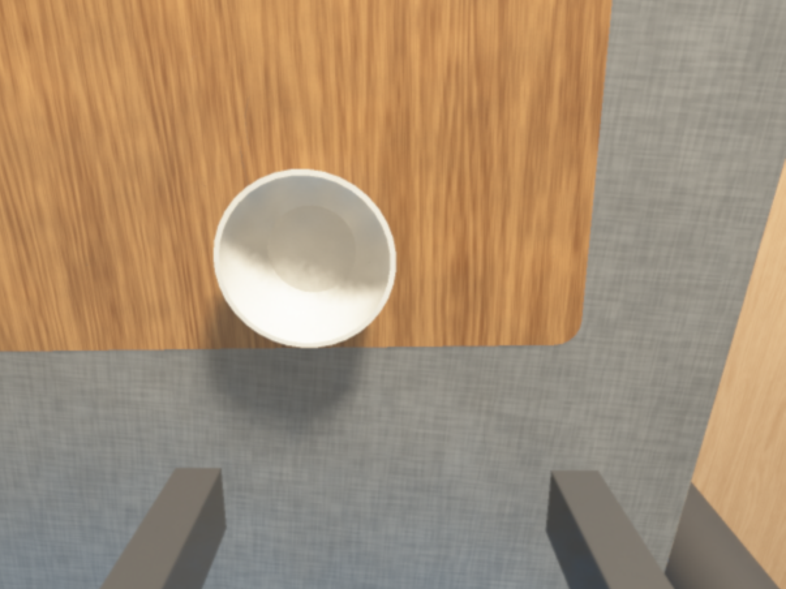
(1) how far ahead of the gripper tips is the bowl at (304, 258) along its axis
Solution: about 22.5 cm
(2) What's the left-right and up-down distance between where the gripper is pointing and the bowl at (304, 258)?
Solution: left 5.0 cm, then up 1.2 cm
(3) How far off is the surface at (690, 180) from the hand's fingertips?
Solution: about 29.5 cm
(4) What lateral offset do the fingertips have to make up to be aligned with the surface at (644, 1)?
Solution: right 13.9 cm
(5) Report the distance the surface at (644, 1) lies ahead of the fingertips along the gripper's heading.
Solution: about 22.4 cm
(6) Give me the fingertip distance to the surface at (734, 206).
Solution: about 31.1 cm
